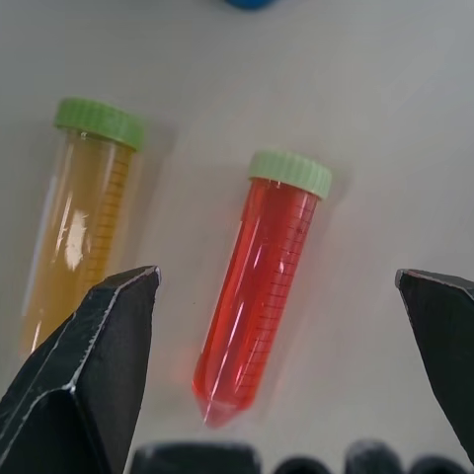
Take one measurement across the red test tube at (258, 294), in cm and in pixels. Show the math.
Actual span ≈ 12.3 cm
Edges: (223, 425), (296, 154)
Apparent span = √((296 − 223)² + (425 − 154)²) = 281 px
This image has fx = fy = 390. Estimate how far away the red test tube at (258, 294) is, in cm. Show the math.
Distance = focal length × actual span / apparent span = 390 × 12.3 / 281 = 17.1 cm
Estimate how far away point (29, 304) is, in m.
0.167
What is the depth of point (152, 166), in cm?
18.7
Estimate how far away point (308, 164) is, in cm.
16.2
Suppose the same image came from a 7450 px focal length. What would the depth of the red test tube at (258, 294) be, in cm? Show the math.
Distance = focal length × actual span / apparent span = 7450 × 12.3 / 281 = 326.1 cm
